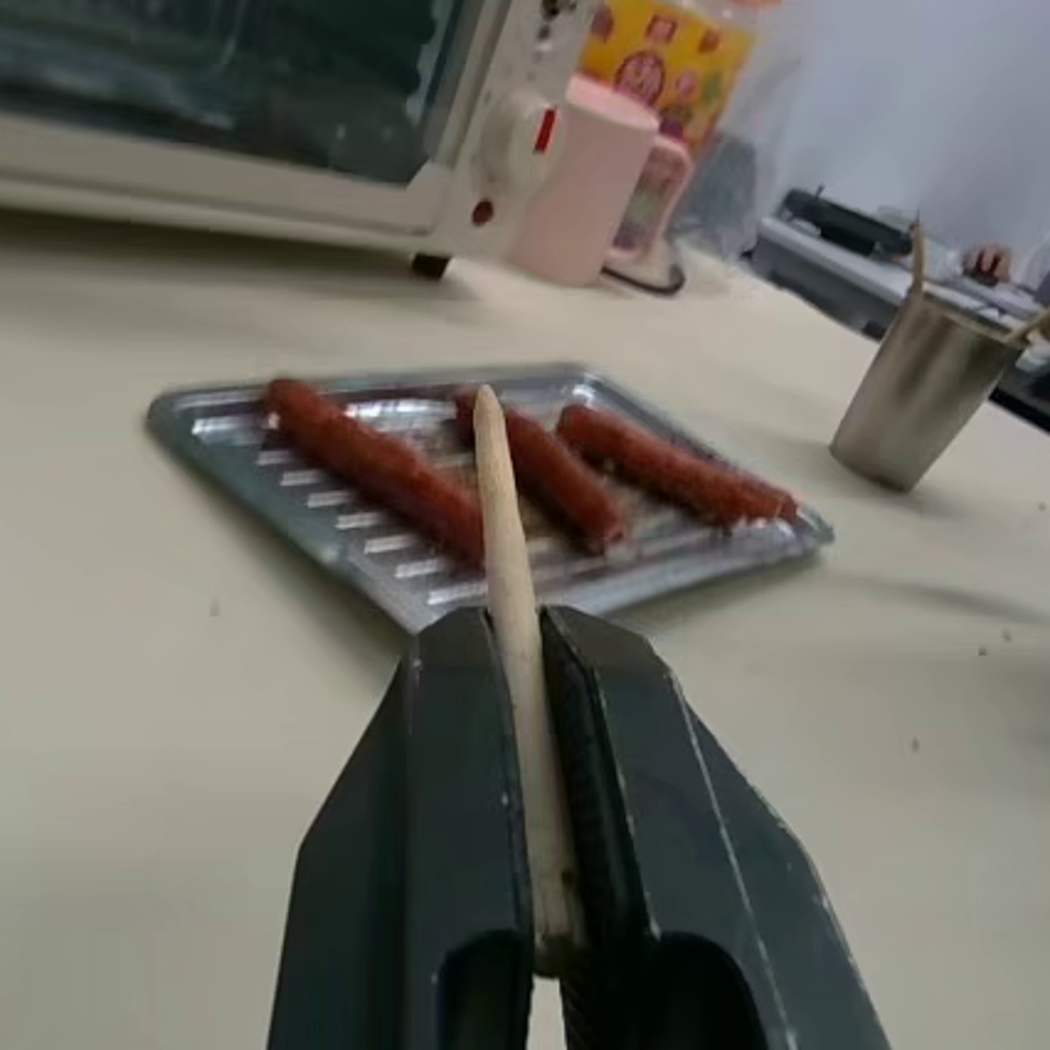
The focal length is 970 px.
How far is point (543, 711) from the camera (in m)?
0.08
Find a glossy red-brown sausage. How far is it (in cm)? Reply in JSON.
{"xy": [661, 467], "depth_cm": 37.1}
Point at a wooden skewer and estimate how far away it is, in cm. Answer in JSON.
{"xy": [513, 612], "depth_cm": 9.9}
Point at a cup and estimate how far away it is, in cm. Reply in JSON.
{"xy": [942, 361], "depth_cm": 46.4}
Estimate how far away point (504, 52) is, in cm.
44.3
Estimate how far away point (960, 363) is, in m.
0.46
